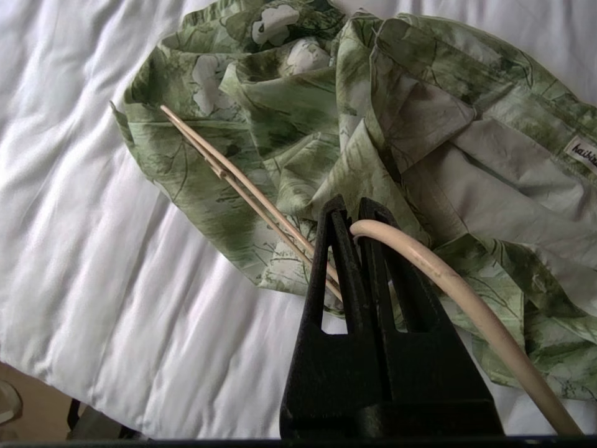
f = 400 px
Prompt: crumpled shirt visible? Write 1 for yes and 0 for no.
Response: 1

